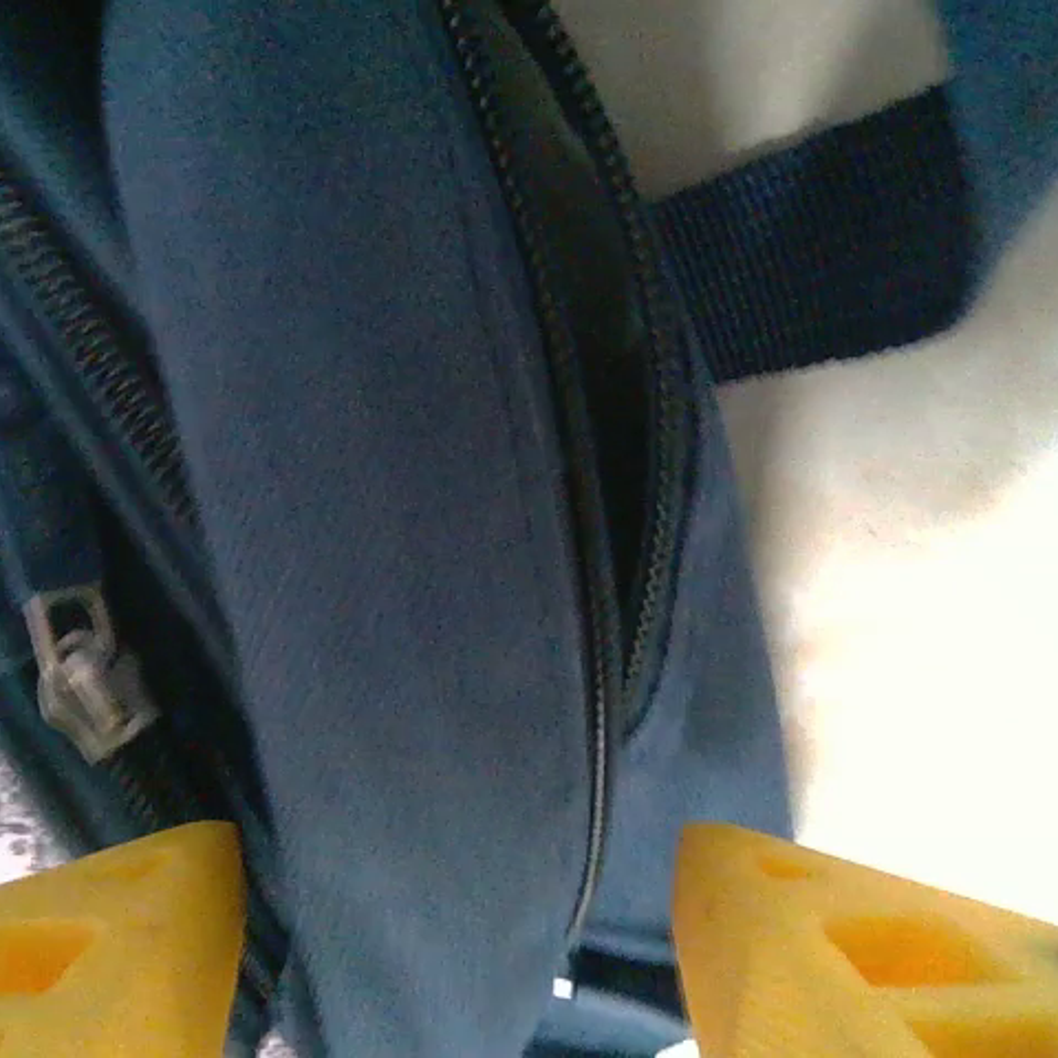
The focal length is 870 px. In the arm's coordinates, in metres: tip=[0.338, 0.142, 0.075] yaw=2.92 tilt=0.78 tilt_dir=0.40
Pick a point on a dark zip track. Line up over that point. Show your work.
Dark zip track: at (657, 549)
Spot straight below the gripper: (736, 516)
Error right in the image ~ 0.000 m
Error up in the image ~ 0.021 m, ignoring height (the point only appears below the landing spot because of the viewpoint)
Image right, in the arm's axes = (cos(yaw), sin(yaw)) = (cos(2.92), sin(2.92)) = (-0.976, 0.220)
Image up, in the arm's axes = (-sin(yaw), cos(yaw)) = (-0.220, -0.976)
Move = error right * image right + error up * image up = 0.000 * (-0.976, 0.220) + 0.021 * (-0.220, -0.976) = (-0.005, -0.020) m
New position = tip + move = (0.338, 0.142) + (-0.005, -0.020) = (0.333, 0.122) m
Distance to move = sqrt((-0.005)**2 + (-0.020)**2) = 0.021 m
Already lined up (within 0.02 m)? 0.021 >= 0.02, so no
